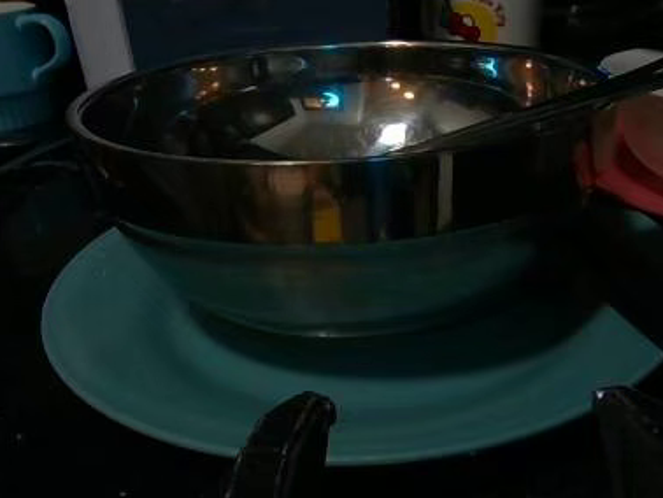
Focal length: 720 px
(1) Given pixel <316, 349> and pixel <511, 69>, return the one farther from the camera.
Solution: Pixel <511, 69>
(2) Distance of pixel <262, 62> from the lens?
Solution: 29.4 centimetres
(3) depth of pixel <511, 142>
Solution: 17.5 centimetres
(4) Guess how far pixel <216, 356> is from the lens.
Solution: 23.0 centimetres
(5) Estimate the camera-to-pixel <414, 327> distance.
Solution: 20.6 centimetres
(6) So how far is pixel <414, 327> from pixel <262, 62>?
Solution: 13.9 centimetres
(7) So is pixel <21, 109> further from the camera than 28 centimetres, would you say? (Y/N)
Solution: Y
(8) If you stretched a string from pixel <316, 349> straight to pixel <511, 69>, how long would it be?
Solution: 13.1 centimetres
